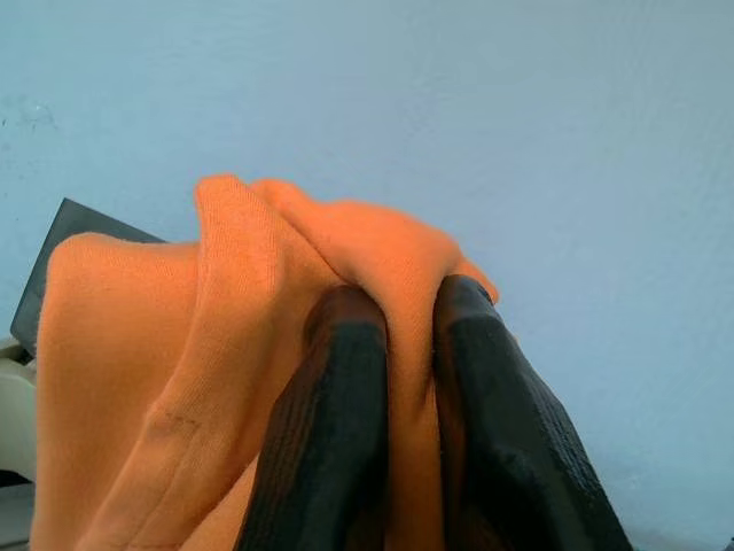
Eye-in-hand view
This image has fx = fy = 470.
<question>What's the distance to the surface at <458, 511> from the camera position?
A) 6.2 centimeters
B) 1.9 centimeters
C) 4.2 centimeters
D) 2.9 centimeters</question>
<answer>A)</answer>
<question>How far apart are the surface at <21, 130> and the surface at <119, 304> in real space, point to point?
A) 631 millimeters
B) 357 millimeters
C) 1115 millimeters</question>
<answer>A)</answer>
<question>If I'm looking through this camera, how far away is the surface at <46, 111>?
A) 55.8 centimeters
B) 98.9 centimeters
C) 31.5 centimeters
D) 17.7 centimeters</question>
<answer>A)</answer>
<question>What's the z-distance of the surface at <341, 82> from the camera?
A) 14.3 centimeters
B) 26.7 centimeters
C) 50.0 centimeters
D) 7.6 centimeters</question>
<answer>C)</answer>
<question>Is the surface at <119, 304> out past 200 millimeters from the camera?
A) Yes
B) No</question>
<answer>B)</answer>
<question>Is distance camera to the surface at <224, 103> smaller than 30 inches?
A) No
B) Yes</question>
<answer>B)</answer>
